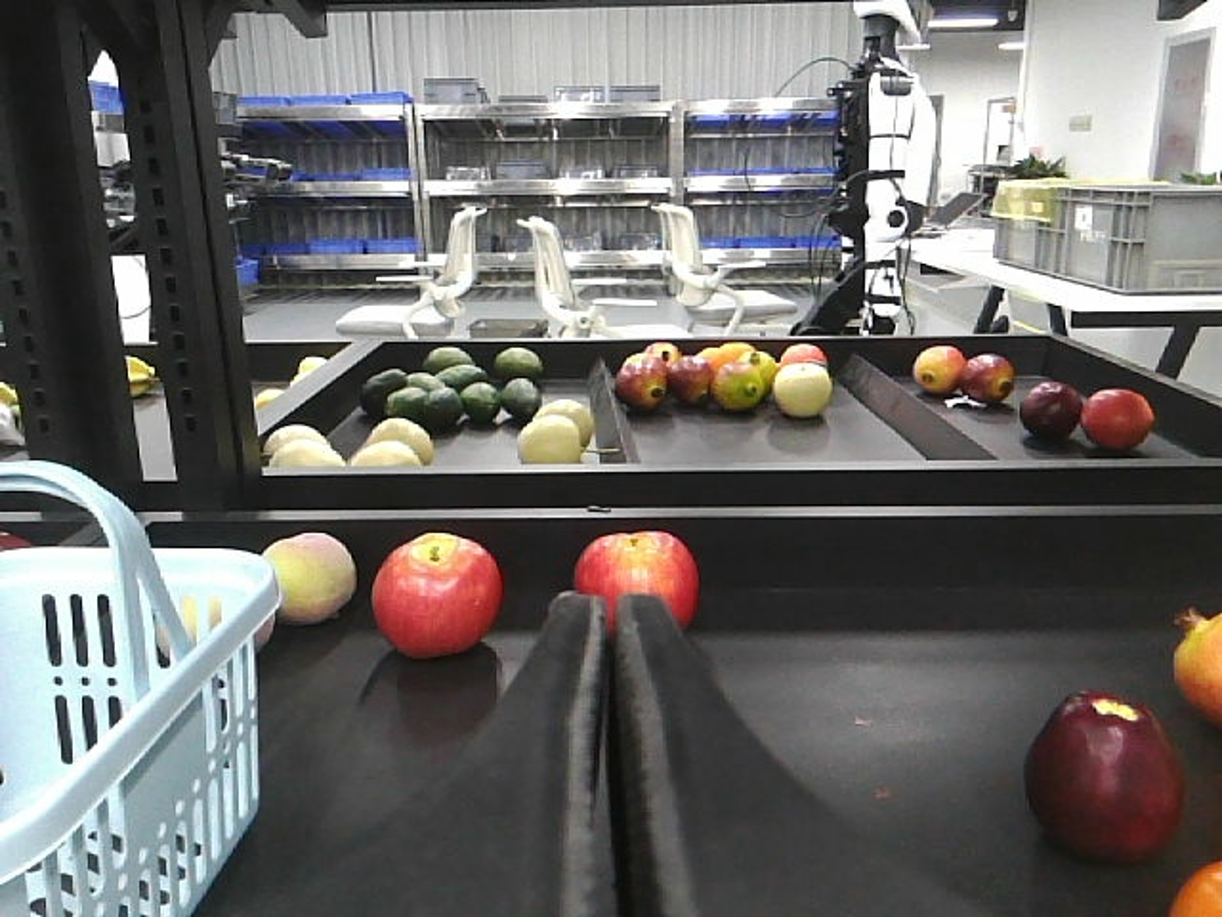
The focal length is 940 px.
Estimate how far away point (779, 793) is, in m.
0.074
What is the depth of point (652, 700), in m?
0.089
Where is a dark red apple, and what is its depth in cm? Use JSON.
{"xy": [1104, 772], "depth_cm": 49.2}
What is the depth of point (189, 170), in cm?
81.3
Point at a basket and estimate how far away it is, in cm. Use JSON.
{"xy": [128, 740], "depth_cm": 38.4}
